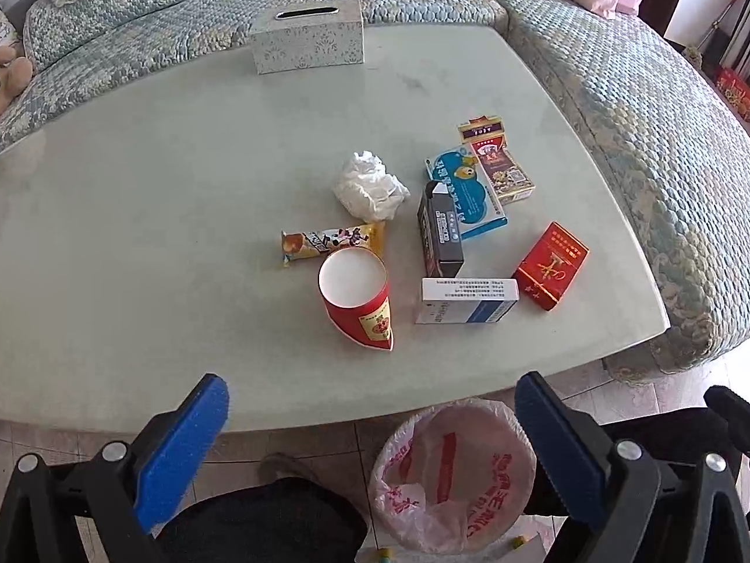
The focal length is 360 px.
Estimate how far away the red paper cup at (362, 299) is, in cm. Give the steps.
Actual span ≈ 4.9 cm
Edge pixels: (323, 303), (389, 297)
Apparent span = √((389 − 323)² + (303 − 297)²) = 66 px
Depth = focal length × actual span / apparent span = 360 × 4.9 / 66 = 26.7 cm
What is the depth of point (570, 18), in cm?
80.0
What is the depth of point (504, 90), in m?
0.501
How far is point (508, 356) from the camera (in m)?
0.326
